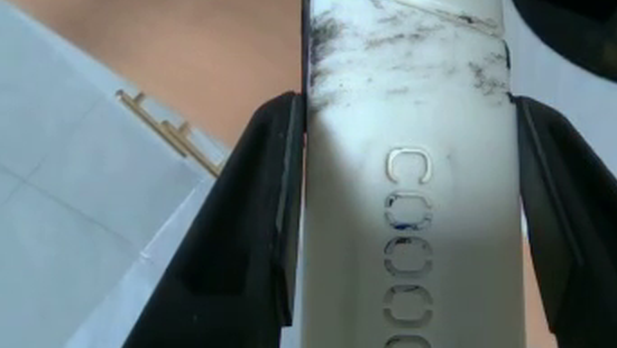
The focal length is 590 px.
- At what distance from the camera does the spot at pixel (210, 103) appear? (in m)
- 0.558 m
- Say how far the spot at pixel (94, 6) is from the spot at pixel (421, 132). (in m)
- 0.662 m
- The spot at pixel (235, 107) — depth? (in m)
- 0.545 m
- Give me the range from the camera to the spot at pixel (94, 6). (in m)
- 0.695 m
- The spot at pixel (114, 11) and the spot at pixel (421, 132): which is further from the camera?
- the spot at pixel (114, 11)
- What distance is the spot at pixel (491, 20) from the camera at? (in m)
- 0.132 m
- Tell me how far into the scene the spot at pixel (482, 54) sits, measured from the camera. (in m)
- 0.129 m
